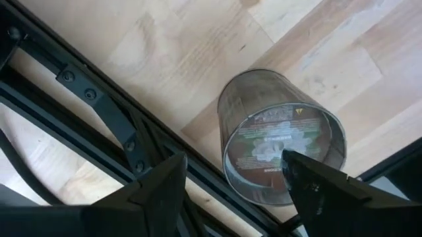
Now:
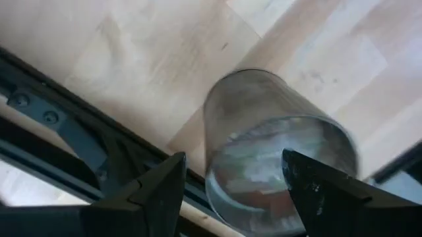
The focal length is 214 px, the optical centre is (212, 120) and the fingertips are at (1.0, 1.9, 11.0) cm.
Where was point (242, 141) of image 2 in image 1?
[253, 125]
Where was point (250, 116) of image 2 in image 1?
[261, 104]
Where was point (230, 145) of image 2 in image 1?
[243, 127]
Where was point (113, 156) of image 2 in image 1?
[140, 131]
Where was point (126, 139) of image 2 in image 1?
[149, 120]
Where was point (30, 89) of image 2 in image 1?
[76, 68]
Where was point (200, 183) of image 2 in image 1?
[207, 167]
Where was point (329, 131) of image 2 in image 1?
[325, 123]
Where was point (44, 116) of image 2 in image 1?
[85, 92]
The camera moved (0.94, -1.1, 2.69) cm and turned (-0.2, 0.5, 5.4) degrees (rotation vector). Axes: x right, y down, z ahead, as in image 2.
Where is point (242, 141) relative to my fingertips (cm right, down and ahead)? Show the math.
Same point in image 1: (253, 125)
Lens distortion: small
With the camera's turn undone = (253, 125) rotated by (0.2, -0.5, -5.4) degrees = (251, 120)
Parallax in y = 120 − 141 = -21 px
Pixels from centre = 120 − 120 = 0 px
Depth = (focal length × move down − pixels from centre × move ahead) / parallax = (214 × (-1.1) − 0 × 2.69) / (-21) = (-235.4 − 0) / (-21) = -235.4 / (-21) = 11.2 cm
Right of the camera = (x − centre x) × depth / focal length = (242 − 212) × 11.2 / 214 = 1.6 cm
Down from the camera = (y − centre y) × depth / focal length = (141 − 120) × 11.2 / 214 = 1.1 cm
Offset = (right, down, depth) − fingertips = (1.6, 1.1, 11.2) − (1.0, 1.9, 11.0) = (0.6, -0.8, 0.2) cm
Would closing now pinch that exact spot? maybe
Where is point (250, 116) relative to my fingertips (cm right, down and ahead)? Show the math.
Same point in image 1: (261, 104)
Lens distortion: small
With the camera's turn undone = (261, 104) rotated by (0.2, -0.5, -5.4) degrees = (257, 99)
Parallax in y = 99 − 116 = -17 px
Pixels from centre = 99 − 120 = -21 px
Depth = (focal length × move down − pixels from centre × move ahead) / parallax = (214 × (-1.1) − (-21) × 2.69) / (-17) = (-235.4 − (-56.49)) / (-17) = -178.91 / (-17) = 10.5 cm
Right of the camera = (x − centre x) × depth / focal length = (250 − 212) × 10.5 / 214 = 1.9 cm
Down from the camera = (y − centre y) × depth / focal length = (116 − 120) × 10.5 / 214 = -0.2 cm
Offset = (right, down, depth) − fingertips = (1.9, -0.2, 10.5) − (1.0, 1.9, 11.0) = (0.9, -2.1, -0.5) cm
Would closing now pinch that exact spot? no
